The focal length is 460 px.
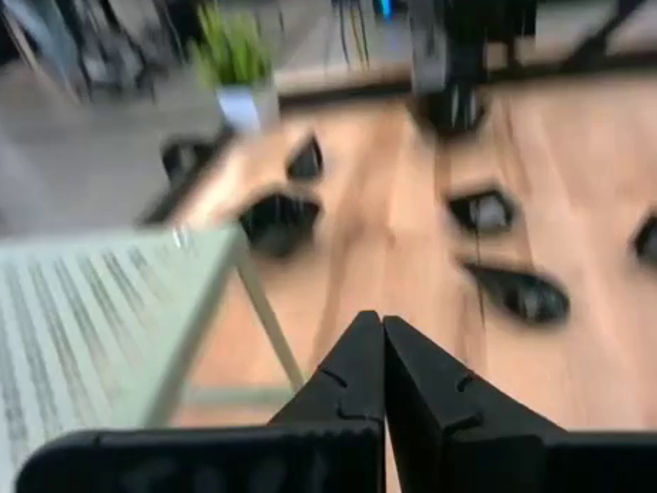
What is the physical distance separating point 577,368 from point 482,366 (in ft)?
0.184

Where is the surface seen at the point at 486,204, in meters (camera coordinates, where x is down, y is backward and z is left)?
(-0.037, -0.400, -0.139)

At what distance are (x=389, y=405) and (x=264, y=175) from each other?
0.472m

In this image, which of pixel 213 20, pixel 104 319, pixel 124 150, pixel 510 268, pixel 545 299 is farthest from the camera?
pixel 124 150

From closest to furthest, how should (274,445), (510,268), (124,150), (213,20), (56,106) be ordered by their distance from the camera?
1. (274,445)
2. (510,268)
3. (213,20)
4. (124,150)
5. (56,106)

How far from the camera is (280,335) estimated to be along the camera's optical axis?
0.952 feet

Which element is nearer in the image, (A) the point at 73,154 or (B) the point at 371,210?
(B) the point at 371,210

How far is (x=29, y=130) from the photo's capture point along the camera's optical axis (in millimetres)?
3537

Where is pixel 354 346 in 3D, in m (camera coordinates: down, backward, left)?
(0.019, -0.085, -0.005)

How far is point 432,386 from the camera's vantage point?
0.226ft

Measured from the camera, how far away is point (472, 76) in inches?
23.12

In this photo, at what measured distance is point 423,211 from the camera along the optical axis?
41.9cm

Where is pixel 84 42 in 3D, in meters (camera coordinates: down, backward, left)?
(-1.617, -3.714, 1.924)

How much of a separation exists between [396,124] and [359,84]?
14.7 cm

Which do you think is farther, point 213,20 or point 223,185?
point 213,20

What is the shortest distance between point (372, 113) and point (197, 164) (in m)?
0.234

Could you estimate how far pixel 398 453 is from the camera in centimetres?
8.5

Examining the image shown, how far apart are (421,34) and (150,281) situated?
0.576 metres

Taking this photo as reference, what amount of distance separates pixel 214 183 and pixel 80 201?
2301mm

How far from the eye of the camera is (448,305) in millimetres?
332

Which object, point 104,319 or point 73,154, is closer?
point 104,319

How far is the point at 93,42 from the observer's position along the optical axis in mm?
3736

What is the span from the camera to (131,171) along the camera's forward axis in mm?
2621
